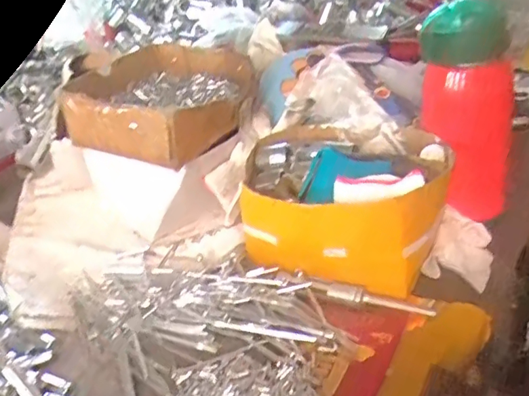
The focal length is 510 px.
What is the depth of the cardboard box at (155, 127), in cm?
55.7
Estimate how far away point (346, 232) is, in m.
0.41
